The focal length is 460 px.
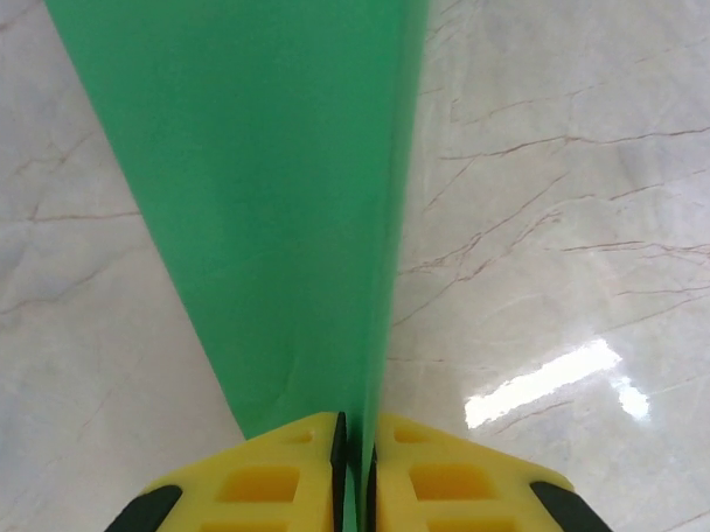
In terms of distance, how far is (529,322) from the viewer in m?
0.10

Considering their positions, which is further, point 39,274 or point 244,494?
point 39,274

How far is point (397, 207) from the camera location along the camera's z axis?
0.10 meters

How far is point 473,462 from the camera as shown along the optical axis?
0.07 m

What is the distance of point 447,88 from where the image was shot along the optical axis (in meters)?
0.10

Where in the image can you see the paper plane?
(264,193)

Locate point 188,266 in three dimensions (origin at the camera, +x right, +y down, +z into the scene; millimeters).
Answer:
(-35, 0, 96)

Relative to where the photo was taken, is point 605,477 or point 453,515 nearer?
point 453,515

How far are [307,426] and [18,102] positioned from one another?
89 millimetres

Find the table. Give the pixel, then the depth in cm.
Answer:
[568, 215], 10.0 cm

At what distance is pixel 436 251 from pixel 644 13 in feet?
0.22

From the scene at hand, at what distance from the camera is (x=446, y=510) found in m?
0.06

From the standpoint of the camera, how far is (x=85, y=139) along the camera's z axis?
0.311ft

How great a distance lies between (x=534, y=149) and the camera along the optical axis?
3.88 inches

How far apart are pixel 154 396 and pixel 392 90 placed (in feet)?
0.27

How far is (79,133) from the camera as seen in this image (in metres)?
0.10

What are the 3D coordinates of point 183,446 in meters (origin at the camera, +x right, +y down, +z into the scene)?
(-0.038, 0.040, 0.100)

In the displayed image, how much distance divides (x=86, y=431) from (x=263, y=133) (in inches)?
2.96
